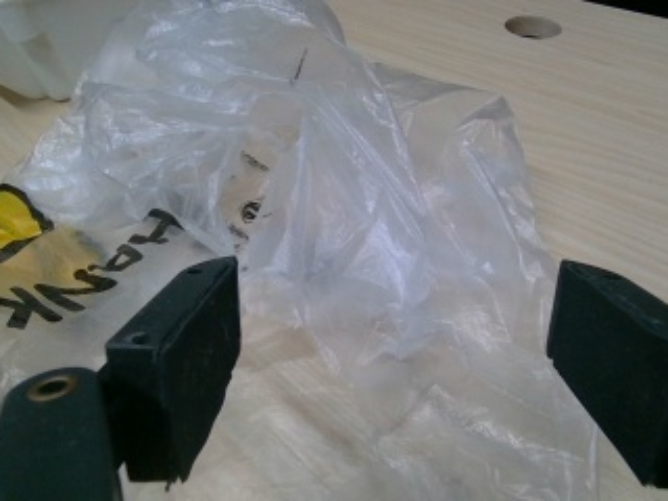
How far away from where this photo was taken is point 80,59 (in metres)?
0.329

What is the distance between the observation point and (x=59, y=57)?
320mm

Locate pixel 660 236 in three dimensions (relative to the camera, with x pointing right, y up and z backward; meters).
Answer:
(0.168, 0.007, -0.226)

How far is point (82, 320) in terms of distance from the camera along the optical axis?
0.185 metres

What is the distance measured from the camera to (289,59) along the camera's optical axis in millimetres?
206

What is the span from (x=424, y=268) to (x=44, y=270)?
16.8cm

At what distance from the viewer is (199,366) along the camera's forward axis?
78 millimetres

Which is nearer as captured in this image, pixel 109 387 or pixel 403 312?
pixel 109 387

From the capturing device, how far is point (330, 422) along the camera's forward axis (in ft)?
0.560

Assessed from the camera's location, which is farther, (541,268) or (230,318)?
(541,268)

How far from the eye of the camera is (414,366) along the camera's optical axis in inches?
6.86

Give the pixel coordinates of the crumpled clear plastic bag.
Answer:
(326, 209)

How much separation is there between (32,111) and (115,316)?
0.246 m

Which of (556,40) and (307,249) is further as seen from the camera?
(556,40)

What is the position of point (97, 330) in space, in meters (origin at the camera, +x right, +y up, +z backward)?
(-0.093, -0.032, -0.181)

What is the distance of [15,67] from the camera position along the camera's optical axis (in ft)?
1.042

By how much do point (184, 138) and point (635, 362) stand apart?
196 mm

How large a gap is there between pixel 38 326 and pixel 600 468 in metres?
0.212
